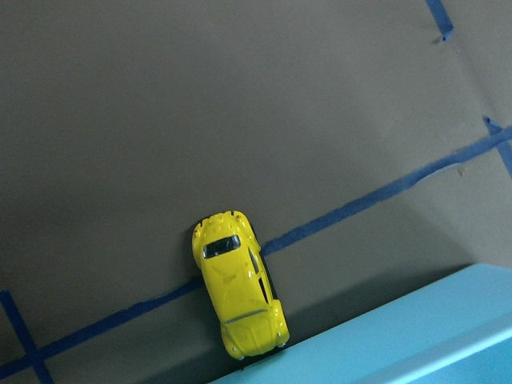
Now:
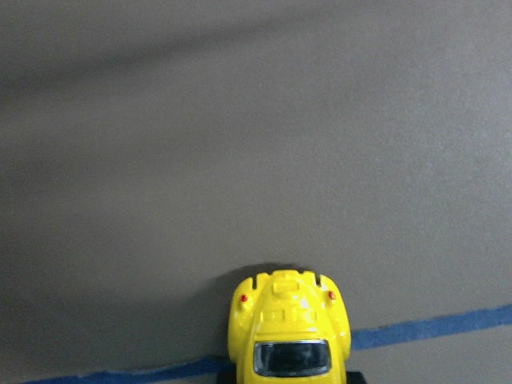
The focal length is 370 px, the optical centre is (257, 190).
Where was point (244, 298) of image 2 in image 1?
[196, 231]
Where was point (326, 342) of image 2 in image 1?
[236, 235]
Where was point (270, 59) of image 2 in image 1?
[184, 112]
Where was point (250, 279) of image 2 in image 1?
[199, 224]
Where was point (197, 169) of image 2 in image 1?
[162, 174]
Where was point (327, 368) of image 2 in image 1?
[238, 246]
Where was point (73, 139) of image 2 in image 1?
[99, 176]
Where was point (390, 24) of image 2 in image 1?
[235, 81]
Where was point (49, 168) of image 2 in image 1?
[90, 193]
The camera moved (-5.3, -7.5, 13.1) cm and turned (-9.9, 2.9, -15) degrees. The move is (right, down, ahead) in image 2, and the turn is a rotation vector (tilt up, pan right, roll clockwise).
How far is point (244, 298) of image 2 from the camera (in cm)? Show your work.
Same point in image 1: (196, 231)
Lens distortion: small
Corrected for the turn = (196, 231) rotated by (9.9, -2.9, 15) degrees = (177, 148)
Disparity in y = 148 - 298 = -150 px
Pixels from centre = 148 - 190 = -42 px
Depth = (focal length · move down - pixels from centre · move ahead) / disparity = (370 · (-7.5) - (-42) · 13.1) / (-150) = (-2775 - (-550.2)) / (-150) = -2224.8 / (-150) = 14.8 cm
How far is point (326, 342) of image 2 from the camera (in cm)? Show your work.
Same point in image 1: (236, 235)
Lens distortion: small
Corrected for the turn = (236, 235) rotated by (9.9, -2.9, 15) degrees = (215, 162)
Disparity in y = 162 - 342 = -180 px
Pixels from centre = 162 - 190 = -28 px
Depth = (focal length · move down - pixels from centre · move ahead) / disparity = (370 · (-7.5) - (-28) · 13.1) / (-180) = (-2775 - (-366.8)) / (-180) = -2408.2 / (-180) = 13.4 cm
